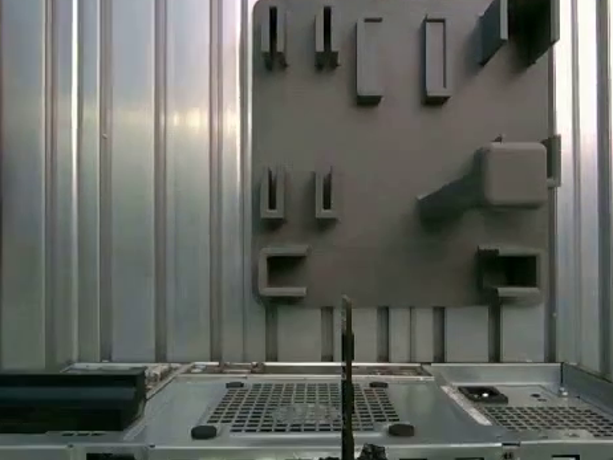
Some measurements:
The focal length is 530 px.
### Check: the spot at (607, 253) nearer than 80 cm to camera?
yes

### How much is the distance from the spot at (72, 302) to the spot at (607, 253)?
38.1 cm

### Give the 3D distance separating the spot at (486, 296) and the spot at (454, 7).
20.4 cm

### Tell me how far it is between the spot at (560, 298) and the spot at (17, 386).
33.9 cm

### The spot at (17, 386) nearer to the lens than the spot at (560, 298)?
yes

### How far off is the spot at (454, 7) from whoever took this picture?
37.6 cm

